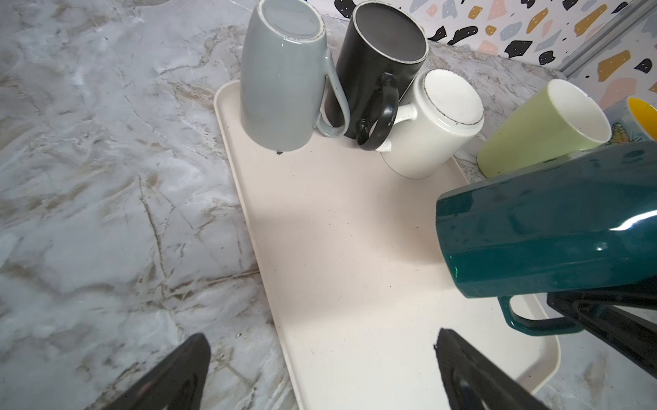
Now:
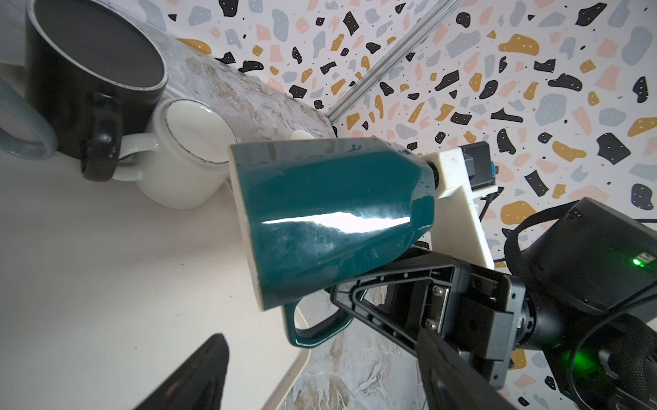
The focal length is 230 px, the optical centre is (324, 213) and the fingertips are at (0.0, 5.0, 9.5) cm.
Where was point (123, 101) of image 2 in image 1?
[398, 77]
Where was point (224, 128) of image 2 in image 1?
[470, 90]
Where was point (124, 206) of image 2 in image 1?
[375, 173]
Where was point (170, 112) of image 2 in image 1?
[428, 81]
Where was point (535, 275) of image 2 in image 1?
out of view
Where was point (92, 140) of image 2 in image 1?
[370, 117]
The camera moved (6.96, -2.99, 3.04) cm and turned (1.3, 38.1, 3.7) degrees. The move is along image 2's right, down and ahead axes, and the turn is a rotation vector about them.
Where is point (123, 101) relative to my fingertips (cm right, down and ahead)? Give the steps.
Same point in image 1: (398, 77)
Lens distortion: small
With the camera's turn undone = (398, 77) rotated by (-1.3, -38.1, -3.7) degrees = (230, 81)
Disparity in x = 230 - 123 = 107 px
Pixels from centre = 230 - 324 = -94 px
Depth = (focal length * move right - pixels from centre * move ahead) / disparity = (230 * 6.96 - (-94) * 3.04) / 107 = (1600.8 - (-285.76)) / 107 = 1886.56 / 107 = 17.6 cm
Right of the camera ≈ -15.4 cm
Down from the camera ≈ -8.1 cm
From the fingertips = (right, down, depth) - fingertips = (-15.4, -8.1, 17.6) - (0.0, 5.0, 9.5) = (-15.4, -13.1, 8.1) cm
Would closing now pinch that exact spot? no
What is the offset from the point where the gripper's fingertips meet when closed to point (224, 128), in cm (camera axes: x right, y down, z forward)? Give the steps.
Same point in image 1: (470, 90)
Lens distortion: small
With the camera's turn undone = (470, 90) rotated by (-1.3, -38.1, -3.7) degrees = (294, 111)
Disparity in x = 294 - 224 = 70 px
Pixels from centre = 294 - 324 = -30 px
Depth = (focal length * move right - pixels from centre * move ahead) / disparity = (230 * 6.96 - (-30) * 3.04) / 70 = (1600.8 - (-91.2)) / 70 = 1692 / 70 = 24.2 cm
Right of the camera ≈ -10.5 cm
Down from the camera ≈ -8.4 cm
From the fingertips = (right, down, depth) - fingertips = (-10.5, -8.4, 24.2) - (0.0, 5.0, 9.5) = (-10.5, -13.4, 14.7) cm
Would closing now pinch that exact spot? no
